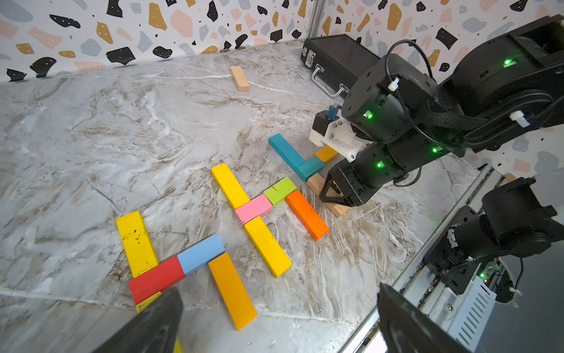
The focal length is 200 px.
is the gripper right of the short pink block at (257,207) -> yes
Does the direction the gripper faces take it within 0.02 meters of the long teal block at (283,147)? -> no
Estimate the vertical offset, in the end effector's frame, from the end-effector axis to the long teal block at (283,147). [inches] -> 1.5 down
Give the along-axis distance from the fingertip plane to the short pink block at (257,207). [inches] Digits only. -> 8.7
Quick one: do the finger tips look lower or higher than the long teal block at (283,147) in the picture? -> lower
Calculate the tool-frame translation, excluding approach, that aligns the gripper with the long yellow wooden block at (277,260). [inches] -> 0.1 left, 5.6 down
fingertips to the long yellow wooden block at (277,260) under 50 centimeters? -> yes
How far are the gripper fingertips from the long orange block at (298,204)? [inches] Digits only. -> 10.4
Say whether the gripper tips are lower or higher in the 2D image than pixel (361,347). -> higher
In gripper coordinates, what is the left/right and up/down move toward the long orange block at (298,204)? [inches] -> 1.4 right, 4.1 down
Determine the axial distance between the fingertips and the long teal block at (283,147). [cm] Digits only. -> 34.6
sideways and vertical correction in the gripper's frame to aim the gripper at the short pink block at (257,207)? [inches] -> 1.4 left, 3.9 down
